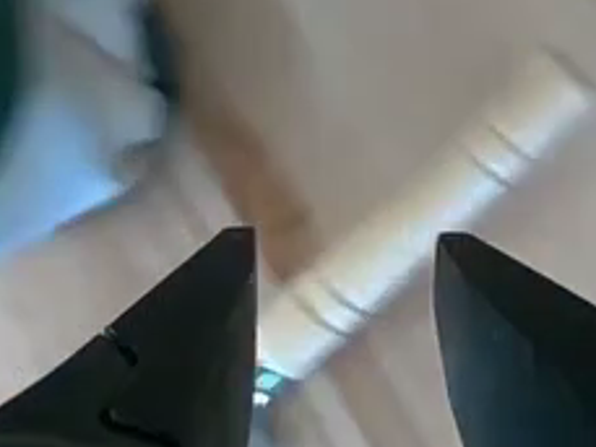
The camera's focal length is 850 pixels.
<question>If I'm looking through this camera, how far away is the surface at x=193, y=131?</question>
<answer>~22.1cm.</answer>
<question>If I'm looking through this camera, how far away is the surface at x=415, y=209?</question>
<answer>~19.0cm.</answer>
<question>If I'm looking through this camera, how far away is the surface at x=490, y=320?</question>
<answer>~8.7cm.</answer>
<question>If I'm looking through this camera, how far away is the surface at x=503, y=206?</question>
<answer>~20.6cm.</answer>
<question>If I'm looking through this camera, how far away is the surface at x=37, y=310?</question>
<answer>~22.7cm.</answer>
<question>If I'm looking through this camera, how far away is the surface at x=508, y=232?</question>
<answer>~20.6cm.</answer>
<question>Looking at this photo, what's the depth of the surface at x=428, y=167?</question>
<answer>~21.0cm.</answer>
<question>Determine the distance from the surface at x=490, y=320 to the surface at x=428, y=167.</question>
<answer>~12.5cm.</answer>
